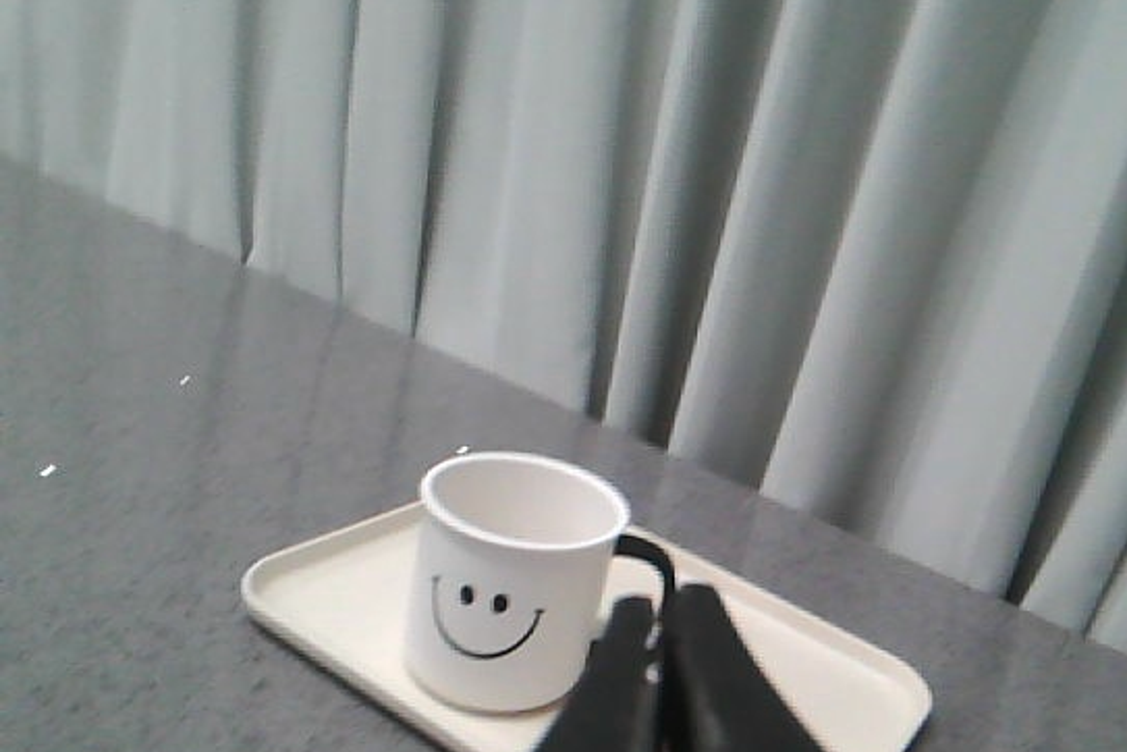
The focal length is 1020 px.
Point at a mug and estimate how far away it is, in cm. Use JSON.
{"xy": [542, 586], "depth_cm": 42.8}
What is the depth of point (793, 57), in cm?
68.7
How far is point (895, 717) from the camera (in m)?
0.513
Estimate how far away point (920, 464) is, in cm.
71.2
